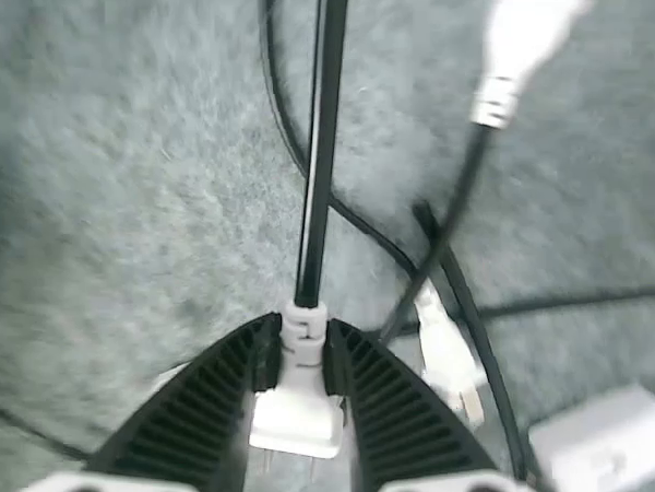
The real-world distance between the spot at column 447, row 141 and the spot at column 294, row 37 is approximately 6 centimetres.
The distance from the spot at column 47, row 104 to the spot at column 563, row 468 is 22 centimetres.
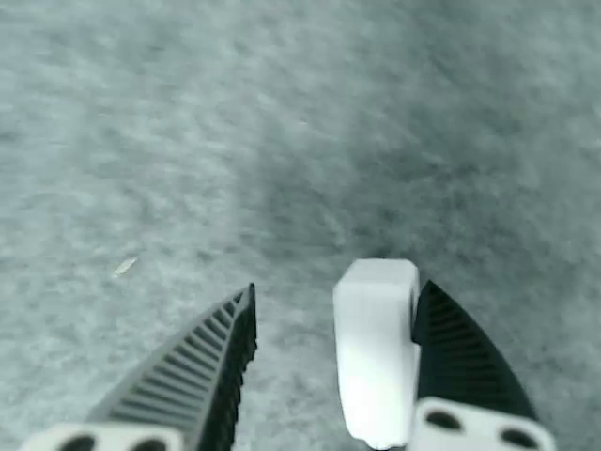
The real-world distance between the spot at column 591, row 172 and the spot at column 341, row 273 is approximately 9 centimetres.
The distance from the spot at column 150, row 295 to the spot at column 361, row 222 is 7 centimetres.
